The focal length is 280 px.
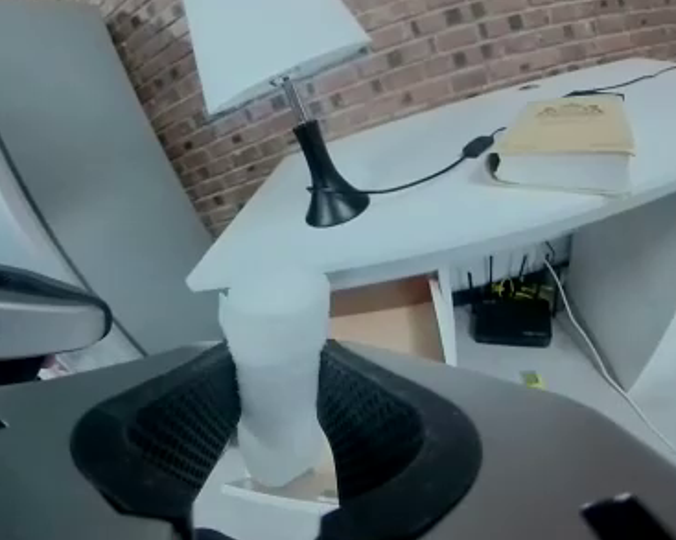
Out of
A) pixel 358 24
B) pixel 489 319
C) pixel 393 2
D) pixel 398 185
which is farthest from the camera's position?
pixel 489 319

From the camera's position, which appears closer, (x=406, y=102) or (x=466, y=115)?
(x=466, y=115)

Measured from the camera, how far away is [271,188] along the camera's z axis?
592 mm

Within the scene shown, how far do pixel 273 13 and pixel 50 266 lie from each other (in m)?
0.615

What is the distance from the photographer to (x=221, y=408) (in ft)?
0.320

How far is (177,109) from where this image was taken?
2.361 feet

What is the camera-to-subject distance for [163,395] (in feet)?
0.213

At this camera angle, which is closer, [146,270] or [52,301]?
[52,301]

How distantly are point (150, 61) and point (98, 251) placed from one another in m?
0.650

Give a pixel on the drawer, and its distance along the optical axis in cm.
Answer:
[387, 316], 52.1 cm

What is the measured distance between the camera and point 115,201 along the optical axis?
565 mm

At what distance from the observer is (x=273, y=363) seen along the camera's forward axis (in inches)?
3.82

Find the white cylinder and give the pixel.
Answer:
(269,301)

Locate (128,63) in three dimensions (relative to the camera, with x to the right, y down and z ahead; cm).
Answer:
(-70.2, -67.5, 60.6)

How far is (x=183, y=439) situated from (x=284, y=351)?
43mm

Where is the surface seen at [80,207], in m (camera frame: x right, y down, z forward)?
(-0.585, -0.115, 0.465)

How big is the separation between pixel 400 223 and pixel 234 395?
0.272 meters

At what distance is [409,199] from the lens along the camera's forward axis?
1.188 feet

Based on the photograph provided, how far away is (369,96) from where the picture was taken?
0.694 m
